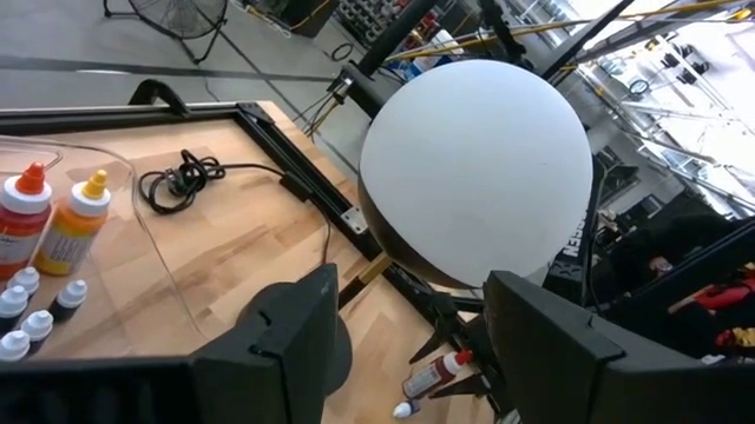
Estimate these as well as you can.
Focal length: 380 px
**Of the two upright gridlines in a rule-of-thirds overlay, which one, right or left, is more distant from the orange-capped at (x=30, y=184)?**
right

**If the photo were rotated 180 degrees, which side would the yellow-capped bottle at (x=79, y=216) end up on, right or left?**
right

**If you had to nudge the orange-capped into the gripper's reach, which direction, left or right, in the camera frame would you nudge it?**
right

